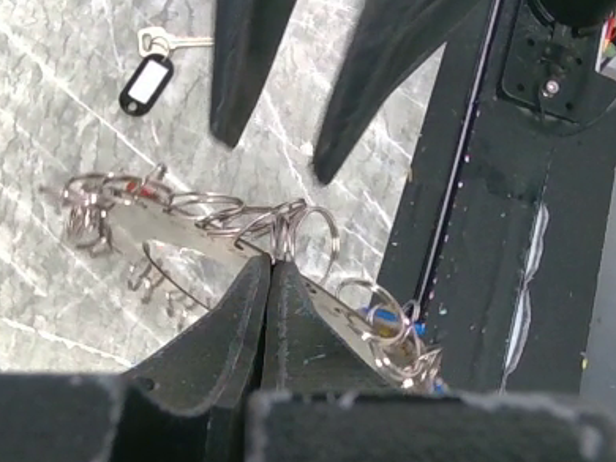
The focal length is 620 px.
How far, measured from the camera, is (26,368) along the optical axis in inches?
14.59

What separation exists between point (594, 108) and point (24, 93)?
0.410 meters

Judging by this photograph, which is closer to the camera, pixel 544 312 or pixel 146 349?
pixel 146 349

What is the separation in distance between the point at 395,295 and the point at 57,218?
22.6cm

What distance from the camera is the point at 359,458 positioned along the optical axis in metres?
0.032

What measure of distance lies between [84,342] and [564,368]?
12.36 inches

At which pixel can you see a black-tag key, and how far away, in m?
(154, 78), 0.416 m

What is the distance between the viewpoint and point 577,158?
457 mm

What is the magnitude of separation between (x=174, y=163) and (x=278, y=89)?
0.298 feet

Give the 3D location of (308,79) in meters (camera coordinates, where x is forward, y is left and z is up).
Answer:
(0.438, -0.001, 0.109)

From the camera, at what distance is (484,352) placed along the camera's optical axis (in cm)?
41.8

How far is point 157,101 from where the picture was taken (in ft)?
1.366

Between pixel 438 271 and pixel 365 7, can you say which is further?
pixel 438 271

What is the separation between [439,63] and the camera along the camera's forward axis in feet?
1.502

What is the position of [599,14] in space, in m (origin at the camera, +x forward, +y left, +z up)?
(0.444, -0.213, 0.158)

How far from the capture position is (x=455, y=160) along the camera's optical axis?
448 mm

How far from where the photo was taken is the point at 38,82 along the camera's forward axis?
0.405m

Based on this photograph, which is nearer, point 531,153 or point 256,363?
point 256,363
